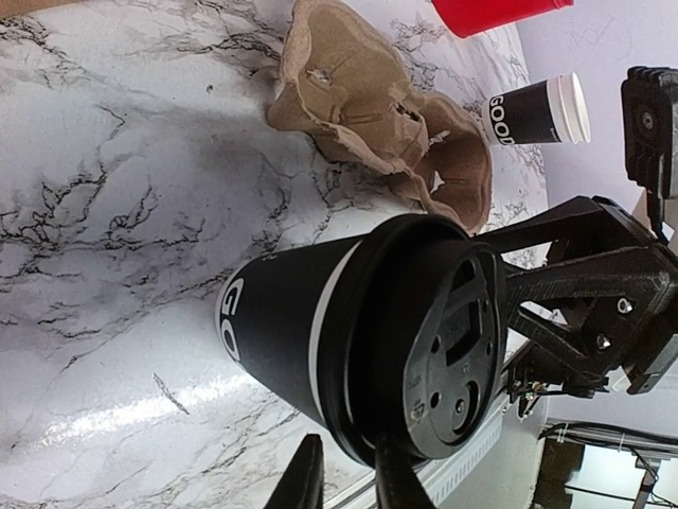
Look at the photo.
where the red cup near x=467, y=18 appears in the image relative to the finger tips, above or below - Above.
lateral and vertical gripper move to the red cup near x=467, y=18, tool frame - Right 14.2 cm, up 20.6 cm.
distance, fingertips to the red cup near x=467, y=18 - 44.2 cm.
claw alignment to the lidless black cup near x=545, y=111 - Right 22.3 cm, up 10.0 cm.
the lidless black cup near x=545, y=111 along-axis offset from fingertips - 31.4 cm.
